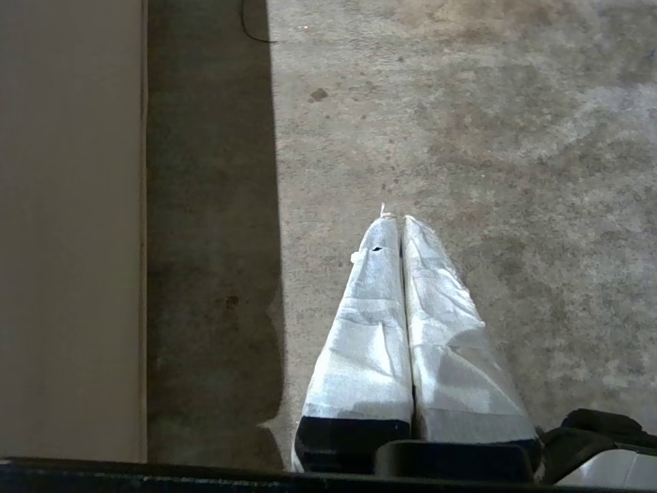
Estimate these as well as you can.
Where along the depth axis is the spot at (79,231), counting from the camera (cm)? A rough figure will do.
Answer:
Roughly 32cm from the viewpoint.
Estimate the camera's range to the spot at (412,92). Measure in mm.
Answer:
I'd say 689mm.
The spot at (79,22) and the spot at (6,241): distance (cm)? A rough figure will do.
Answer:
Close to 21cm.
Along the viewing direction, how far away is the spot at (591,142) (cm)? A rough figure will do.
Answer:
67cm or so.
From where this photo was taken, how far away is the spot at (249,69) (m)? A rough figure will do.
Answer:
I'd say 0.70m.
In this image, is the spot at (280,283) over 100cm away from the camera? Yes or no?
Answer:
No.
